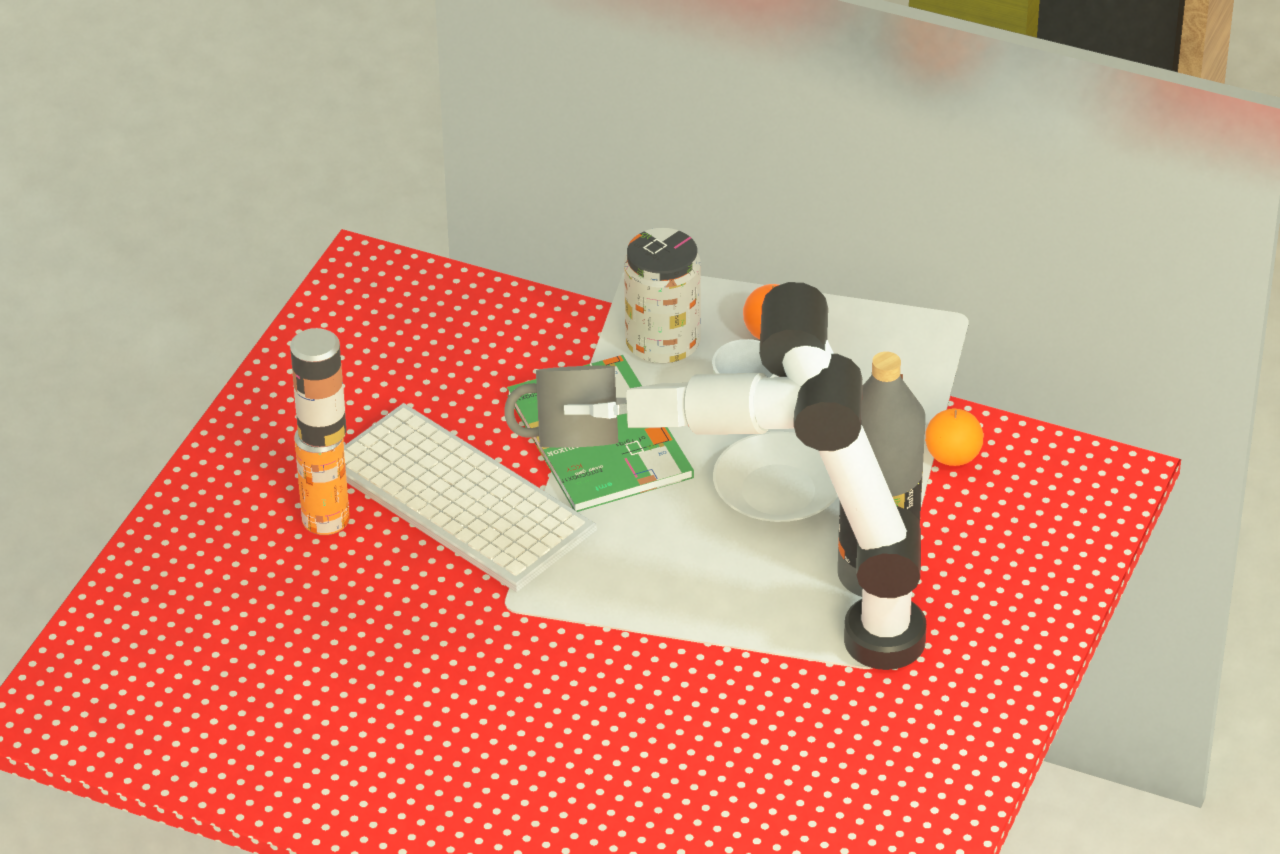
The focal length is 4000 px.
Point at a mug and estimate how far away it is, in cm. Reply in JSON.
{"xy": [561, 394], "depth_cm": 408.1}
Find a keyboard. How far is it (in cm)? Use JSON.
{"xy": [463, 497], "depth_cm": 447.4}
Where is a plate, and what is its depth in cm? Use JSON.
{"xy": [773, 478], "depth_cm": 451.1}
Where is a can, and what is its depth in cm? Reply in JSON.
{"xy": [322, 487], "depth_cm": 440.4}
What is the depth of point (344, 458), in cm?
440.9
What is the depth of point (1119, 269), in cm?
480.1
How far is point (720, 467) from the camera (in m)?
4.499
